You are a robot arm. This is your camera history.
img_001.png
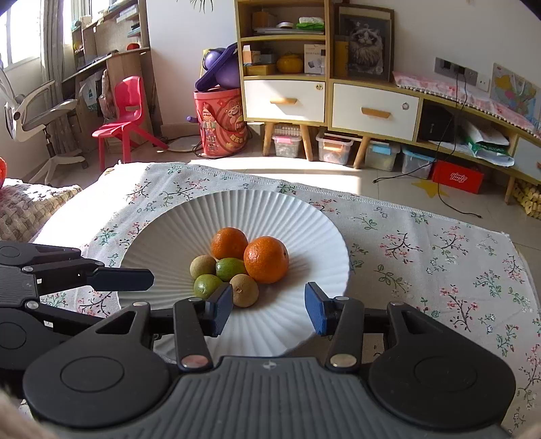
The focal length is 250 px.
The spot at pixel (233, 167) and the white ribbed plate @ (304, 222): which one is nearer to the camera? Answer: the white ribbed plate @ (304, 222)
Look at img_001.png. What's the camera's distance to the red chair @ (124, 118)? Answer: 1249 mm
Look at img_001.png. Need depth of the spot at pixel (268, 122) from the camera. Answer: 1122 mm
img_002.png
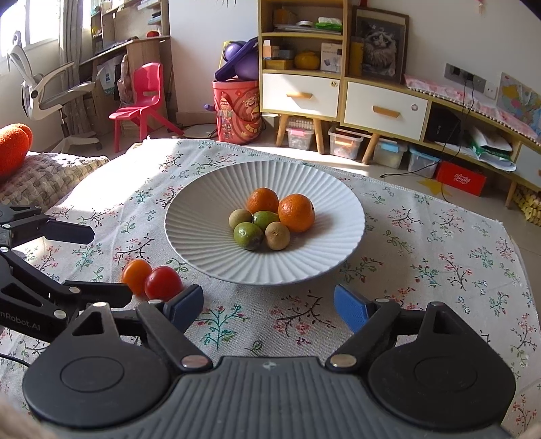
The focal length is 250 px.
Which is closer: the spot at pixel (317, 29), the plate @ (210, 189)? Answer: the plate @ (210, 189)
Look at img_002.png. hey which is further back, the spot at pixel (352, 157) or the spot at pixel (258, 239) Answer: the spot at pixel (352, 157)
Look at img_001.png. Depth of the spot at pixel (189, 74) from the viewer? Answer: 1297 mm
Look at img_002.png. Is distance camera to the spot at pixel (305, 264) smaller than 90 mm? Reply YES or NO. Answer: NO
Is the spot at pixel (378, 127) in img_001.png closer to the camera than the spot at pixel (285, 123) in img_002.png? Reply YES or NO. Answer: YES
